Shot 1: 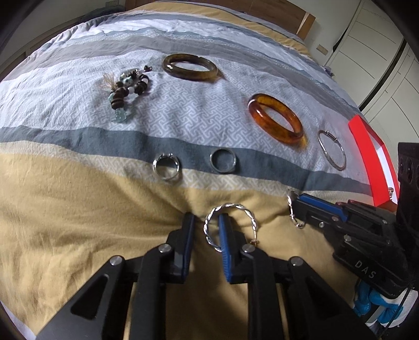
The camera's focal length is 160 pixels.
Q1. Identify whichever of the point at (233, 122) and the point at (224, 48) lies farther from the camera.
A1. the point at (224, 48)

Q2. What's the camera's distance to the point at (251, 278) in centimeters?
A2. 6.1 cm

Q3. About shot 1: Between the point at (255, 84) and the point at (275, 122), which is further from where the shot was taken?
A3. the point at (255, 84)

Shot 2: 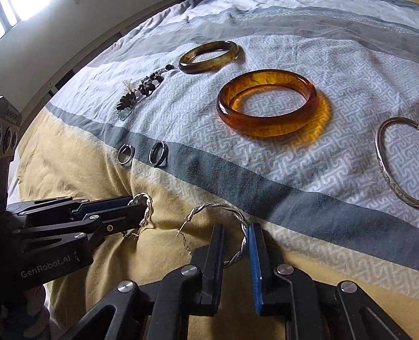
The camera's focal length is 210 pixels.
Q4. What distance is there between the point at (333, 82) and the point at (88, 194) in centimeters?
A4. 23.2 cm

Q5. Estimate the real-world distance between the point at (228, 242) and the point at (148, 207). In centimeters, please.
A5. 5.7 cm

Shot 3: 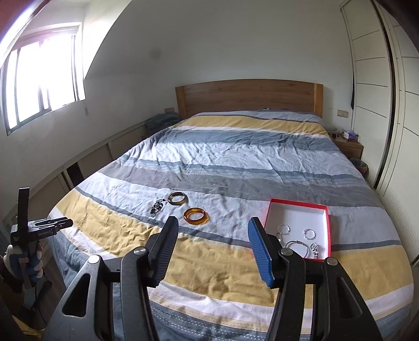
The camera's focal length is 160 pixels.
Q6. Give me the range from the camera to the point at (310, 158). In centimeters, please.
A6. 84.0 cm

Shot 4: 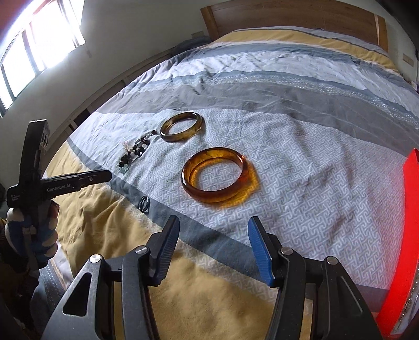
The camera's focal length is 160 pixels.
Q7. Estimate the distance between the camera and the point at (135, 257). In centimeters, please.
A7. 6.6 cm

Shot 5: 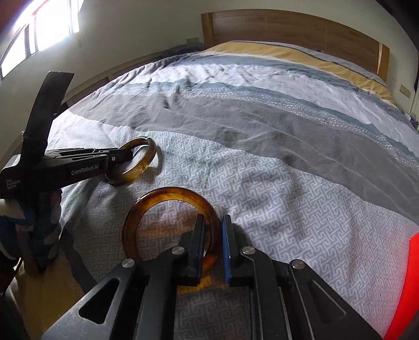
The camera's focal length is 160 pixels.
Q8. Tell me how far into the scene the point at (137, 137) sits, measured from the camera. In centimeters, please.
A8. 19.1 cm

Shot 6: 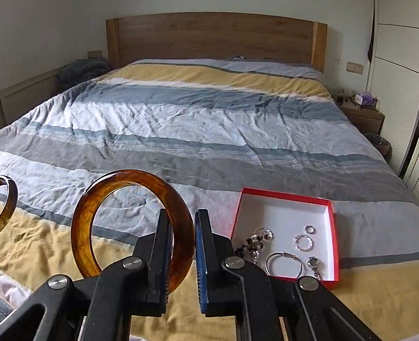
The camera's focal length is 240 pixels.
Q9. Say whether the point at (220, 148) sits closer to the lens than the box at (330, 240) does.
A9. no

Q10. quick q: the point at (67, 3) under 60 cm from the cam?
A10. no

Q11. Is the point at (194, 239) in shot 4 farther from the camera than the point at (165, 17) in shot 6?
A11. no

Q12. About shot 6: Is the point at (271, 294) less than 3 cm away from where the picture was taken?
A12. no

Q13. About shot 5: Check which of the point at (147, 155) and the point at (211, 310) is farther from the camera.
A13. the point at (147, 155)

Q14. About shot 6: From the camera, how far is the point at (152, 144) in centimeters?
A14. 77.2 cm

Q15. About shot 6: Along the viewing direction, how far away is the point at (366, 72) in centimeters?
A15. 168.2 cm

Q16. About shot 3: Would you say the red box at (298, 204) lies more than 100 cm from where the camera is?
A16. no

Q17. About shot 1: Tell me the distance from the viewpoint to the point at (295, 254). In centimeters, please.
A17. 9.2 cm

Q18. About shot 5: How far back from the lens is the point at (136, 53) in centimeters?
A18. 110.8 cm

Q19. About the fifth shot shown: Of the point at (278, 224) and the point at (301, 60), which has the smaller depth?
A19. the point at (278, 224)

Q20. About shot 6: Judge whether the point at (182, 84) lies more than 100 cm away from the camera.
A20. yes

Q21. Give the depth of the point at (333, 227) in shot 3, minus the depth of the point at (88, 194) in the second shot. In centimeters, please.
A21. 23.4 cm

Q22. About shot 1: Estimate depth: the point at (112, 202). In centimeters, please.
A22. 8.5 cm

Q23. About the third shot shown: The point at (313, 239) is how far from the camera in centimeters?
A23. 39.2 cm

